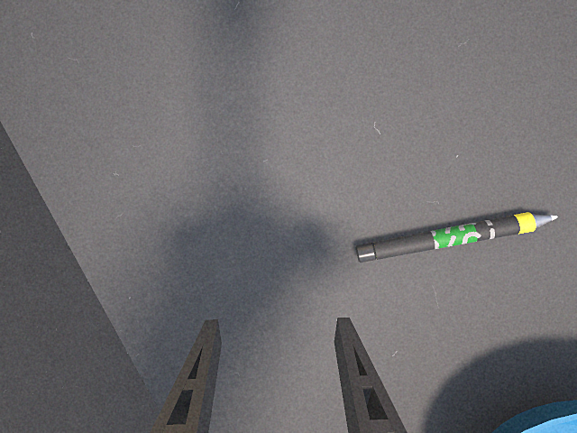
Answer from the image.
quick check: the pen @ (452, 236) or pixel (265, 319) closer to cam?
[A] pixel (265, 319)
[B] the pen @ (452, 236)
B
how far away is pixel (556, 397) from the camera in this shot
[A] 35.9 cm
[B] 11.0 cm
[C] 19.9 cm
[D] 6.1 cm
C
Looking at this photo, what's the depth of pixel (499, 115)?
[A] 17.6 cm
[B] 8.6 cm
A
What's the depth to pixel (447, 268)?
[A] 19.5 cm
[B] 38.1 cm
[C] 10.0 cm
A
